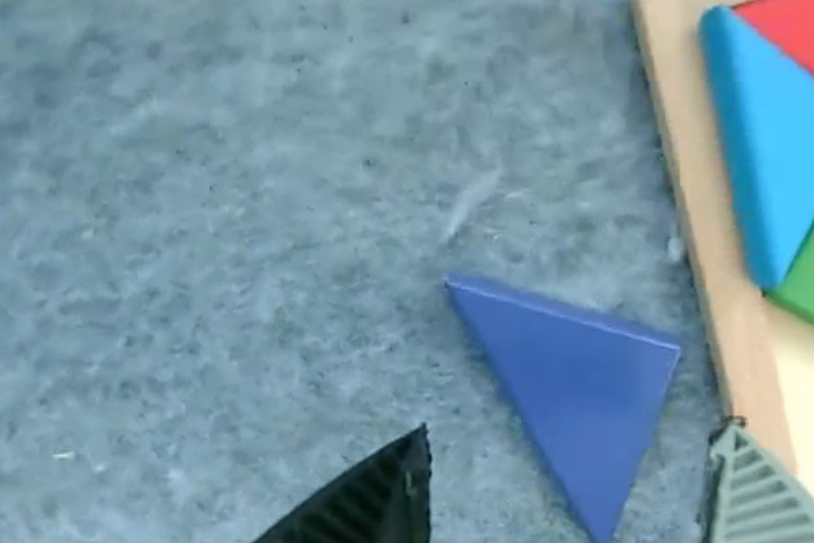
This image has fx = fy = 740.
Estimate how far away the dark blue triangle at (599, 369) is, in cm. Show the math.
True size ≈ 3.3 cm
Opposite edges: (520, 415), (664, 332)
Size in the image = √((664 − 520)² + (415 − 332)²) = 166 px
Distance = focal length × true size ÷ size in the image = 740 × 3.3 ÷ 166 = 14.7 cm
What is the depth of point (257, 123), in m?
0.144
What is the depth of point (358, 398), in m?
0.155
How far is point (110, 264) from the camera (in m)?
0.151
